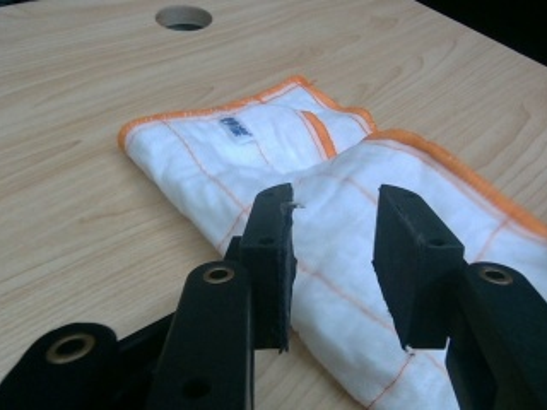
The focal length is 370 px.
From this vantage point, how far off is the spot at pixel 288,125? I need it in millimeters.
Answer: 237 millimeters
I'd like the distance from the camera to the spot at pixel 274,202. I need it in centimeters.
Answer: 9 centimeters
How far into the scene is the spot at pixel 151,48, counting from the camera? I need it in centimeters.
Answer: 31 centimeters
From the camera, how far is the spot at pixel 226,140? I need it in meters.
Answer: 0.22 meters
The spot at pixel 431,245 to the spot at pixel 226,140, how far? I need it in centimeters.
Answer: 17 centimeters
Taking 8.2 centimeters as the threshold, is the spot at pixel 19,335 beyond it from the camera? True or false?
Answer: True
